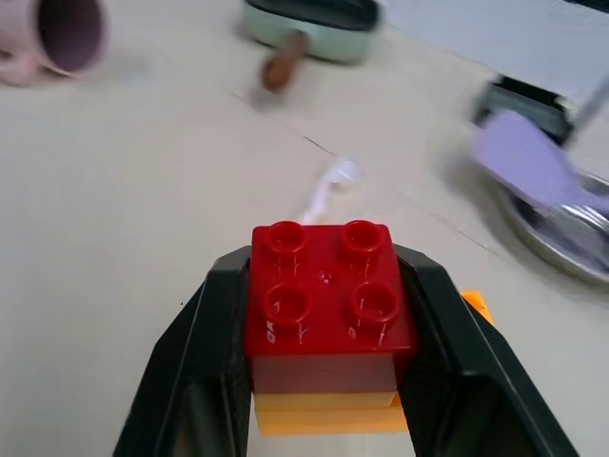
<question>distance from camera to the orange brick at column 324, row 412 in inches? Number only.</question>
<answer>3.3</answer>
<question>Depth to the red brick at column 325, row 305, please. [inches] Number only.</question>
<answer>2.8</answer>
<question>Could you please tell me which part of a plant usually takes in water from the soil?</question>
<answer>The roots</answer>
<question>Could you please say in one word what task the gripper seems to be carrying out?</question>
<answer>Stacking</answer>
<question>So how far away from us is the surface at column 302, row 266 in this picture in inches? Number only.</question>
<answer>3.1</answer>
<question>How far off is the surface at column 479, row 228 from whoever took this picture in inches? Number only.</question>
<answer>11.8</answer>
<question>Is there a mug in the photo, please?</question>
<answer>Yes, there is a mug in the photo.</answer>
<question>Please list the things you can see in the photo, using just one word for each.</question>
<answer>Brick, gripper, mug, pot, spatula, bowl, table</answer>
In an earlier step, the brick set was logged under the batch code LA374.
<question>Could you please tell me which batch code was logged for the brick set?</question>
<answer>Batch code LA374</answer>
